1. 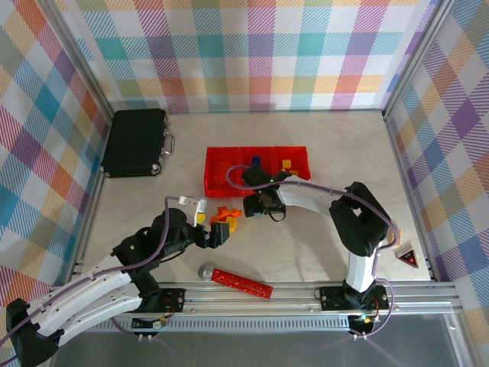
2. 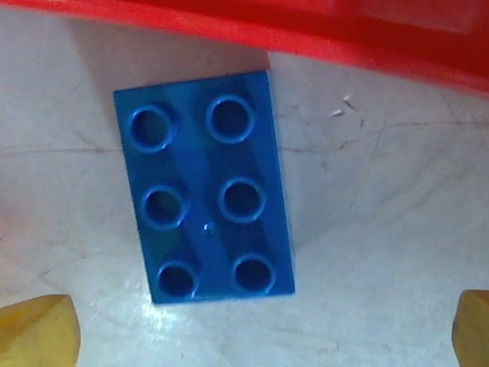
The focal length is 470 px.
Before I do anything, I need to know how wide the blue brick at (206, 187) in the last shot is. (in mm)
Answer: 31
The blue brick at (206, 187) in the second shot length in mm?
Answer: 46
